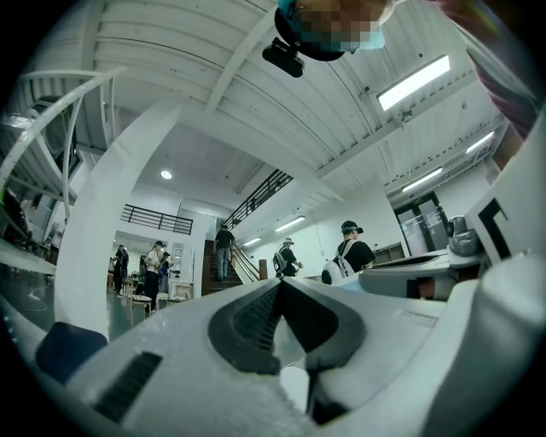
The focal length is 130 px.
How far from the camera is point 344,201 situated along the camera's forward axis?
292.8cm

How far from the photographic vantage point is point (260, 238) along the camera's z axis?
4.941 metres

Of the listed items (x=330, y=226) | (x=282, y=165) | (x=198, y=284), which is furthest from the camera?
(x=330, y=226)

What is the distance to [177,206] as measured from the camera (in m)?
5.310

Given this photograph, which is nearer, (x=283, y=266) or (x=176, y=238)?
(x=283, y=266)

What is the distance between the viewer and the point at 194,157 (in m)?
4.194

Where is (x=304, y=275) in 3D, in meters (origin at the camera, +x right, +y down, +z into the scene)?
(0.737, 1.564, 3.277)

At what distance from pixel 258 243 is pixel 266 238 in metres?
0.491

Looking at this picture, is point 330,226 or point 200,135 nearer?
point 330,226

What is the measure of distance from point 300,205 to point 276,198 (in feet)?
2.107

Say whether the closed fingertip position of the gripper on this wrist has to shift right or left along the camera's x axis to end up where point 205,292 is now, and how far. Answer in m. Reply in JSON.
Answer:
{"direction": "left", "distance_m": 1.306}

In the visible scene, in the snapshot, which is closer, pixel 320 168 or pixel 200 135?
pixel 320 168

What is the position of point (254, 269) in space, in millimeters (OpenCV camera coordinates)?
(-570, 1333, 3155)

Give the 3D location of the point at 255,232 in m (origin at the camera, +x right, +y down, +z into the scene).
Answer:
(-0.753, 0.533, 4.491)

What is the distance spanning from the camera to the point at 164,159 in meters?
3.849

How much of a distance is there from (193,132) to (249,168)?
2.555 metres

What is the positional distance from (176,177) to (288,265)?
19.422ft

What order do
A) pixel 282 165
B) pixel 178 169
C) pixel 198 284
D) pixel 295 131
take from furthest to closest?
pixel 178 169 → pixel 198 284 → pixel 282 165 → pixel 295 131

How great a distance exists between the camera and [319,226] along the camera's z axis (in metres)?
3.319

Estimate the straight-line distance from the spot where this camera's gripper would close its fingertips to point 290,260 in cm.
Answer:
255.1

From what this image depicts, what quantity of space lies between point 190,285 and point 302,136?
10.556ft

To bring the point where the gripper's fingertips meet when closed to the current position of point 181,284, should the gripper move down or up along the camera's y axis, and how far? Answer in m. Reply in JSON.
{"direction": "down", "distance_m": 1.236}

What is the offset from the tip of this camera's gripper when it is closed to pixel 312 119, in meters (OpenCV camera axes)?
(0.450, -1.318, 1.276)

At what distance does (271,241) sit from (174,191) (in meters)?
5.048

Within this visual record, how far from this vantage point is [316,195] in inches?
116.37

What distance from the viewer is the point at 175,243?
456.4 cm

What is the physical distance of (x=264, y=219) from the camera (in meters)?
3.723
